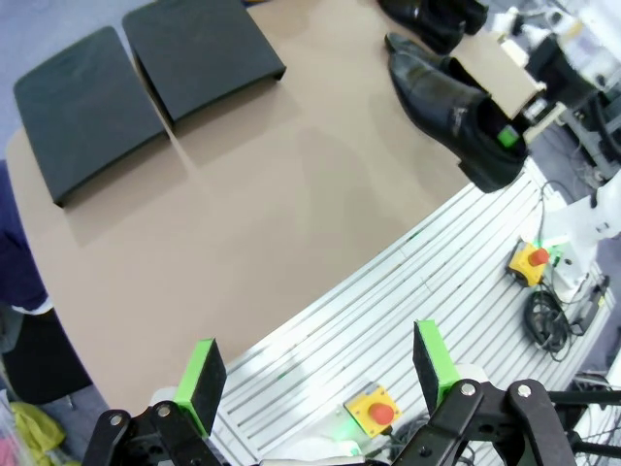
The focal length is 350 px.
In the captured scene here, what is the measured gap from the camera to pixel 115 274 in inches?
18.98

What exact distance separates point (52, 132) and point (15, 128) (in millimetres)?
1488

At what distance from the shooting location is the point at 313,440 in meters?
0.568

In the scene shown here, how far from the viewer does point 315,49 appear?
0.658 meters

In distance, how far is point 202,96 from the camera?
512 millimetres

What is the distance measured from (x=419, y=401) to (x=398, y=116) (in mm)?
572

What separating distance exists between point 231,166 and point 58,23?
2.066 m

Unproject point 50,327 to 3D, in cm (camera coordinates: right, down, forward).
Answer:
(-82.7, 28.3, 87.7)

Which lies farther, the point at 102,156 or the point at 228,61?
the point at 228,61

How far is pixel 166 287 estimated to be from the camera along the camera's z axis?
0.492m

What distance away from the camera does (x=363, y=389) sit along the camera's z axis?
63.4 centimetres

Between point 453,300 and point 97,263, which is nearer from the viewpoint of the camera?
point 97,263

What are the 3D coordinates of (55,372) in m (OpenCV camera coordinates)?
(-0.806, 0.421, 0.845)

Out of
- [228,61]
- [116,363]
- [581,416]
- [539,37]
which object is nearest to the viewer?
[539,37]

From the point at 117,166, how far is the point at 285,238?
0.312 m

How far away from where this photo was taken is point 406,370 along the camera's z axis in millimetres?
657

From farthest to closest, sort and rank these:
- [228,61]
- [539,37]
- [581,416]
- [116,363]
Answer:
[581,416]
[228,61]
[116,363]
[539,37]

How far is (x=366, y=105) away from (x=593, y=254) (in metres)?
0.679

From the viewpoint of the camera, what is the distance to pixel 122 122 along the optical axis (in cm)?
46.9

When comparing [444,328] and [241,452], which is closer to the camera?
[241,452]

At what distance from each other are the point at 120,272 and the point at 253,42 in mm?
440

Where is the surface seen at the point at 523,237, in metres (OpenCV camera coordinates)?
(0.536, -0.003, 0.782)

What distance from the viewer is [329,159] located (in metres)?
0.594
